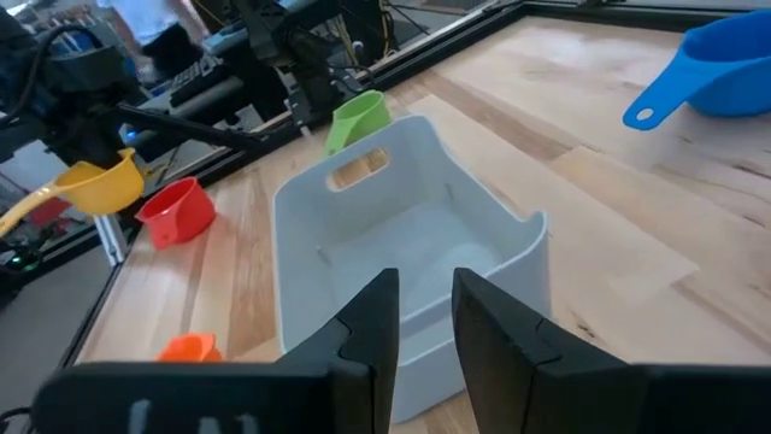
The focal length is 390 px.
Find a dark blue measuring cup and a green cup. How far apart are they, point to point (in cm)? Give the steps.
Dark blue measuring cup: pixel (716, 76), depth ≈ 26.1 cm
Green cup: pixel (363, 116), depth ≈ 49.5 cm
Offset across the image ≈ 26.0 cm
Depth offset = 49.5 - 26.1 = 23.4 cm
Straight-line distance = √(offset across the image² + depth offset²) = √(26.0² + 23.4²) = 35.0 cm
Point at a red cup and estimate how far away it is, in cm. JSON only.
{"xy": [177, 212], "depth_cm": 48.5}
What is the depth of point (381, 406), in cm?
7.0
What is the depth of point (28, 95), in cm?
37.4
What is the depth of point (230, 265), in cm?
42.4
